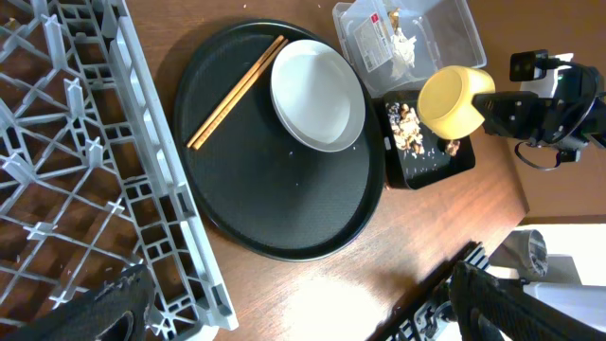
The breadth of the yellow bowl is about 0.087 metres.
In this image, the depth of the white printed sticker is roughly 0.537 metres.
